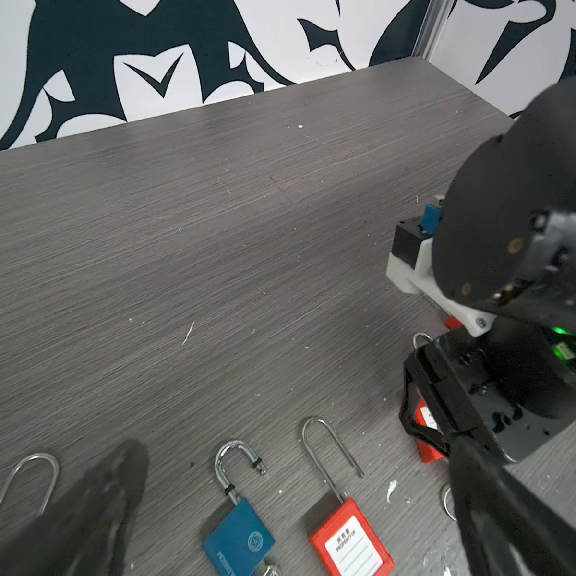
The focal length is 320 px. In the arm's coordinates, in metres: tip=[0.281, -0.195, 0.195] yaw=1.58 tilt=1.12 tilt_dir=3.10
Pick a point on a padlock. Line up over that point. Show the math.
Padlock: at (346, 543)
Going straight down, the gripper lands at: (266, 508)
Gap right in the image ≈ 0.054 m
Gap up in the image ≈ -0.020 m
Image right, in the arm's axes = (cos(yaw), sin(yaw)) = (cos(1.58), sin(1.58)) = (-0.009, 1.000)
Image up, in the arm's axes = (-sin(yaw), cos(yaw)) = (-1.000, -0.009)
Move = gap right * image right + gap up * image up = 0.054 * (-0.009, 1.000) + (-0.020) * (-1.000, -0.009) = (0.020, 0.054) m
Goal = tip + move = (0.281, -0.195) + (0.020, 0.054) = (0.301, -0.141) m
Length of the move = sqrt(0.020^2 + 0.054^2) = 0.058 m
Lined up to begin with (within 0.02 m)? 0.058 >= 0.02, so no
